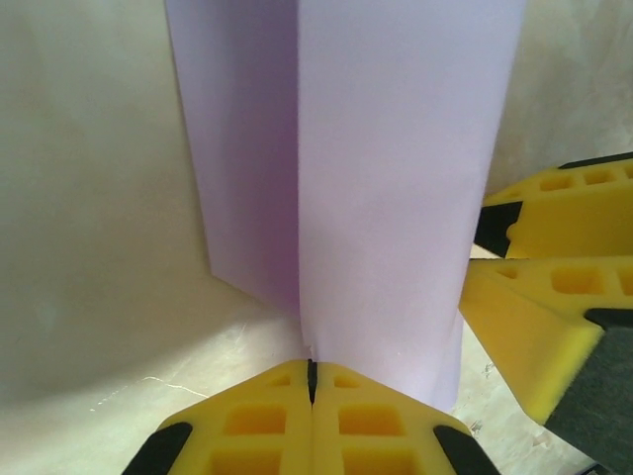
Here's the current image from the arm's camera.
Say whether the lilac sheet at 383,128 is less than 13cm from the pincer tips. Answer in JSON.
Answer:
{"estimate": true}
